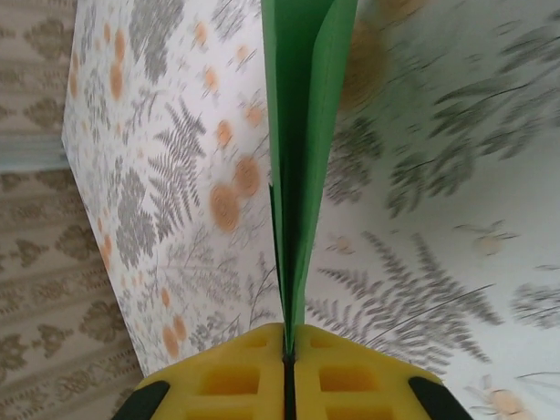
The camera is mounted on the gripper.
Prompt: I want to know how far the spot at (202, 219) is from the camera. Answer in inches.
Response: Around 12.2 inches.

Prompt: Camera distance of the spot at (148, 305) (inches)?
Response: Around 17.5 inches.

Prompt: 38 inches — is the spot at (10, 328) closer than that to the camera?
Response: Yes.

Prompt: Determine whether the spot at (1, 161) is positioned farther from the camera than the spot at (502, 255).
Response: Yes.

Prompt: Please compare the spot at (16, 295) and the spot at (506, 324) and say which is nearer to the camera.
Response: The spot at (506, 324).

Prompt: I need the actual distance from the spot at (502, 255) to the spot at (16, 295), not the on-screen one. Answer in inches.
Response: Around 23.8 inches.

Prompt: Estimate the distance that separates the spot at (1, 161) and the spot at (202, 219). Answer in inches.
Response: Around 19.2 inches.

